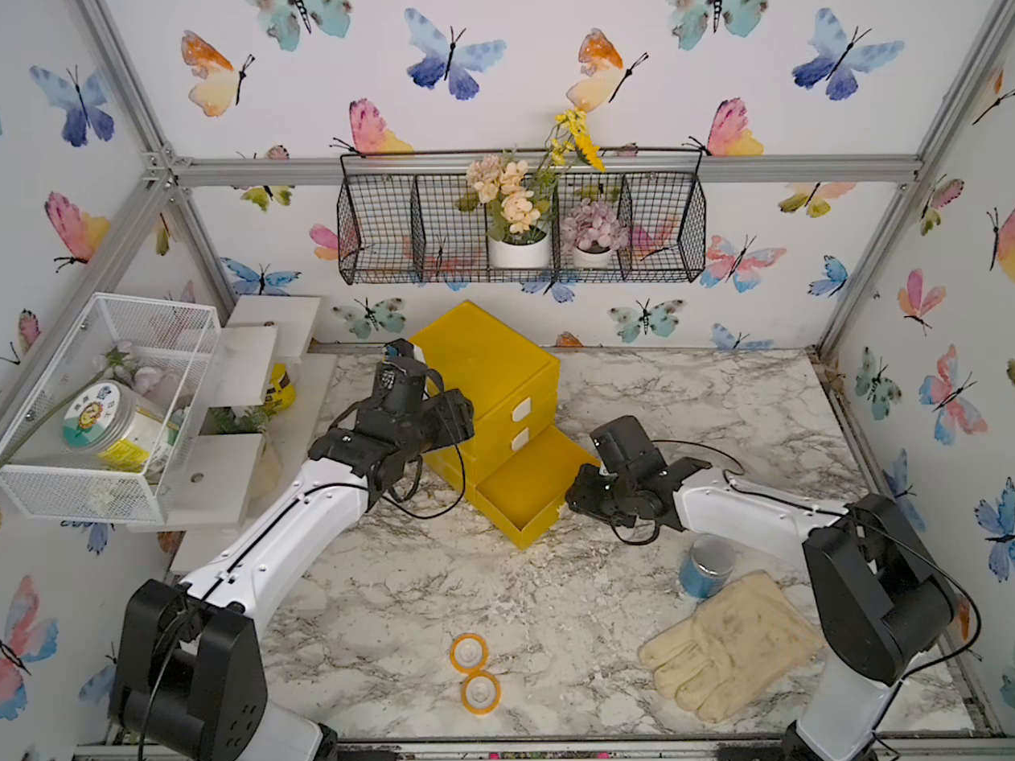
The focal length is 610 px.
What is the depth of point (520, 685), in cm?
83.3
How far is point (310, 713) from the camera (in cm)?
81.3
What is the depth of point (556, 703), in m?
0.82
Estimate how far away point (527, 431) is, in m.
0.95
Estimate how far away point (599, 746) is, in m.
0.79
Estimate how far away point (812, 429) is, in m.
1.12
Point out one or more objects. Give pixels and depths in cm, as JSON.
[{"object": "white stepped shelf", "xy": [265, 410], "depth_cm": 96.8}, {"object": "white pot green plant", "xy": [219, 421], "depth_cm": 96.6}, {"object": "clear mesh box", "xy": [149, 365], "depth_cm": 76.2}, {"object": "cream work glove", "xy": [709, 659], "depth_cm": 84.7}, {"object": "yellow toy figure", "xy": [281, 390], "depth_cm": 108.1}]
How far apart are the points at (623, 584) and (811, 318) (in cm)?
68.0
